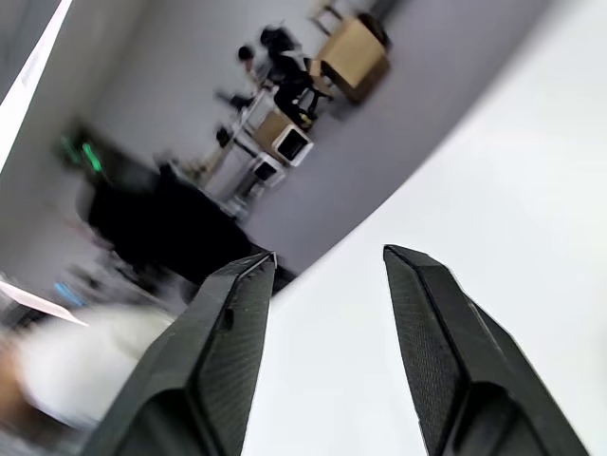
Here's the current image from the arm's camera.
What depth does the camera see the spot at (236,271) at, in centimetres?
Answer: It's 7.7cm away.
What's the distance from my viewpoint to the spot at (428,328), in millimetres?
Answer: About 64mm.
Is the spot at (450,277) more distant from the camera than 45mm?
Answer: Yes
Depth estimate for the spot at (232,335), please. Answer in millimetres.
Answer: About 64mm.
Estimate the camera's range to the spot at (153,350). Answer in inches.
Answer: Estimated at 2.2in.
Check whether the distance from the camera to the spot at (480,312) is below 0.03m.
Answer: No
